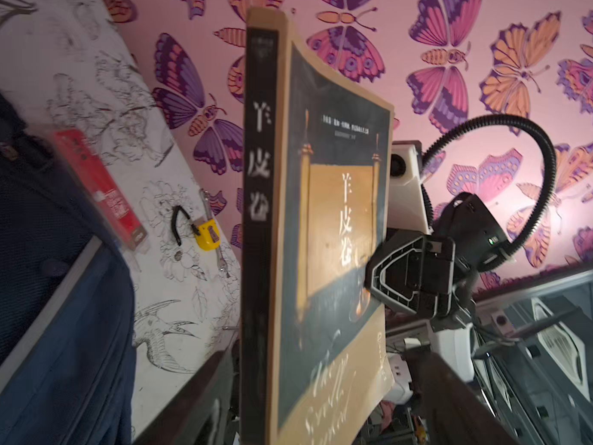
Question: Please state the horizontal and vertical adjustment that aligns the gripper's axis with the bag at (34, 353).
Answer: 21.0 centimeters to the left, 9.7 centimeters down

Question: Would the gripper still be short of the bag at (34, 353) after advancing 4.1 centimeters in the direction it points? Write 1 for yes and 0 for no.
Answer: 1

